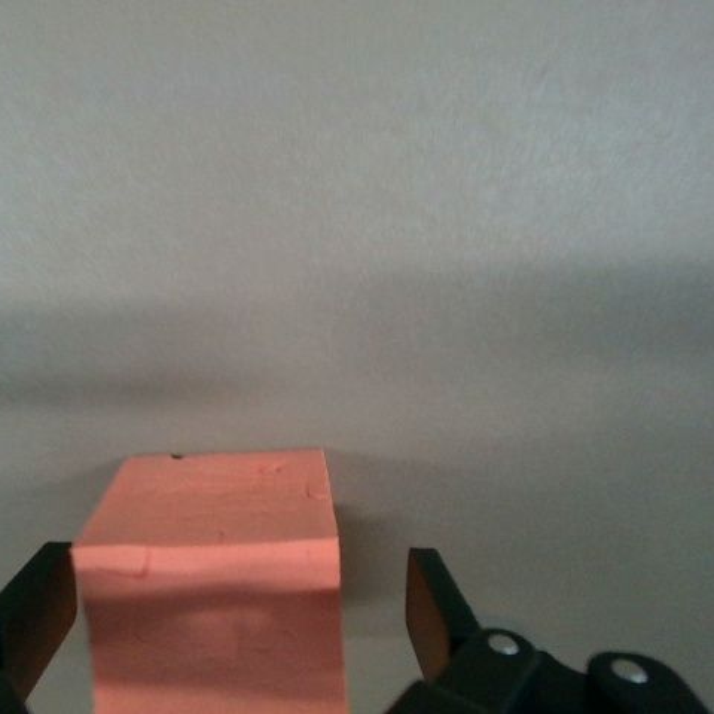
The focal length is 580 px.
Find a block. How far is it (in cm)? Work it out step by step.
Pixel: (206, 557)
Edges: (80, 590), (337, 581)
Span in the image = √((337 - 80)² + (590 - 581)²) = 257 px
Physical span ≈ 5.8 cm
Distance = focal length · physical span / span in the image = 580 · 5.8 / 257 = 13.1 cm
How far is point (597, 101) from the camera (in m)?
0.16
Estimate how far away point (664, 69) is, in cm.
15.8
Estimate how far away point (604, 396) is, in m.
0.18
